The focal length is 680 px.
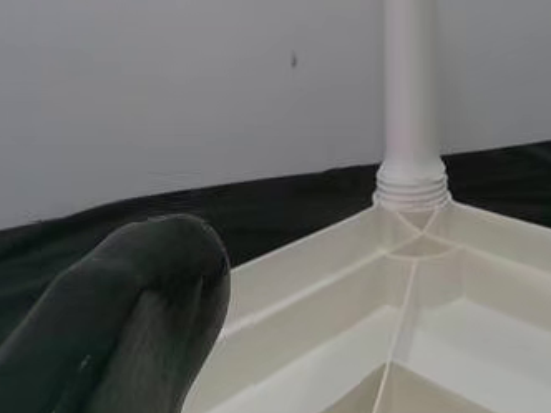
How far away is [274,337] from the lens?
0.330 meters

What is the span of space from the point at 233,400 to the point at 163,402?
234 mm

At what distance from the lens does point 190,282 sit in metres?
0.089

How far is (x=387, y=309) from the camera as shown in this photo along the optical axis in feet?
1.187

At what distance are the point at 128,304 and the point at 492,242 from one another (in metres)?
0.379

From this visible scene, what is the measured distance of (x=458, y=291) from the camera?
38.6 cm

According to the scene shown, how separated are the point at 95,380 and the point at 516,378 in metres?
0.286

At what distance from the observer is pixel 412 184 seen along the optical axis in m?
0.449

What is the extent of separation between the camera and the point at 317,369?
1.053 feet

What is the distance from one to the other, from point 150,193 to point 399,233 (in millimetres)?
254

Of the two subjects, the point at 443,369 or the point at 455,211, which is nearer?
the point at 443,369

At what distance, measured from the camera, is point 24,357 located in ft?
0.214

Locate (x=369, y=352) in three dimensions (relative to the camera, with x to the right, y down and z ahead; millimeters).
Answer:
(47, 72, 328)

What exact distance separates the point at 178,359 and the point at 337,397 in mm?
230

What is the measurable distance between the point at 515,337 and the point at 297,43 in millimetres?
335

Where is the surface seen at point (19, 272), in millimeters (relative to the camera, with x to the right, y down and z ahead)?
(-180, 47, 506)

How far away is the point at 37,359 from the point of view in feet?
0.213

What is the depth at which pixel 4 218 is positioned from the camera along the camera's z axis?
58.2 centimetres

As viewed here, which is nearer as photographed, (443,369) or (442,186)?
(443,369)

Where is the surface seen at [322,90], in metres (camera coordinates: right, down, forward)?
(0.044, -0.104, 0.601)
